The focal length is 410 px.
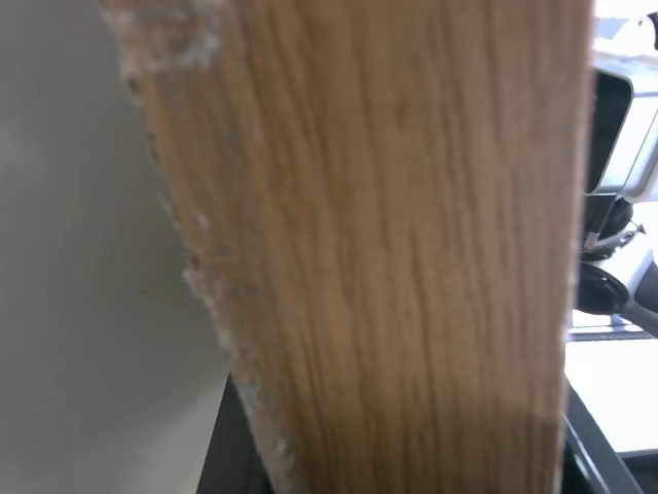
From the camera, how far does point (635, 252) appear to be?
29.2 centimetres

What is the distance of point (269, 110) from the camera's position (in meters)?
0.04

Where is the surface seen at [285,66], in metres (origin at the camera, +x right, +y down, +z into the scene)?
(-0.004, -0.016, 0.036)

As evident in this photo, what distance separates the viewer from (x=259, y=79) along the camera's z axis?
1.44 inches

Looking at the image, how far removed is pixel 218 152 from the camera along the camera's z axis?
0.04 meters

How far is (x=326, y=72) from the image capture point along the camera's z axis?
0.04m

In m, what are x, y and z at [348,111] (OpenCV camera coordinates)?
(0.002, -0.013, 0.037)

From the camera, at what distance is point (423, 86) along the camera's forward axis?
0.04 metres

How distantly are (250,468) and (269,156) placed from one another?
1.83 inches

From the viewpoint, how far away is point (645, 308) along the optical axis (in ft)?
0.96

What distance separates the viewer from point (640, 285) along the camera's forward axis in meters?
0.30

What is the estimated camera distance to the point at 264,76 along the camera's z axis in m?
0.04

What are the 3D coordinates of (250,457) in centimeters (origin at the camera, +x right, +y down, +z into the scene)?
(-1.2, 3.1, 6.0)
